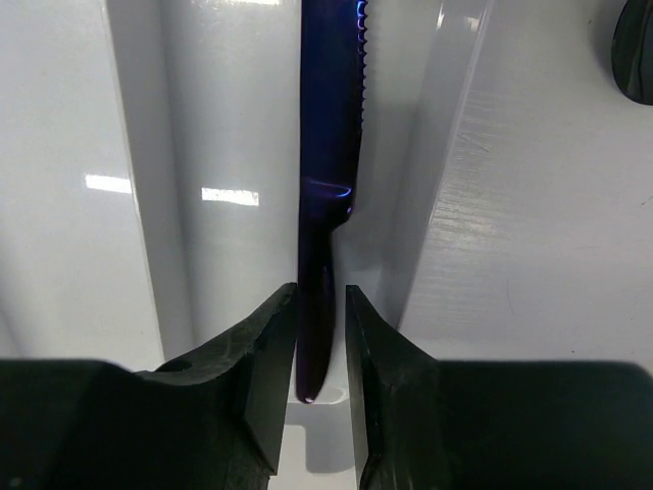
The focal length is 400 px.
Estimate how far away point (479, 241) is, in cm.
15.9
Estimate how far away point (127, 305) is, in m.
0.171
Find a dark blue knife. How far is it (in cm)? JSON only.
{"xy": [334, 30], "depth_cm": 11.1}
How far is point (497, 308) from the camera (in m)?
0.179
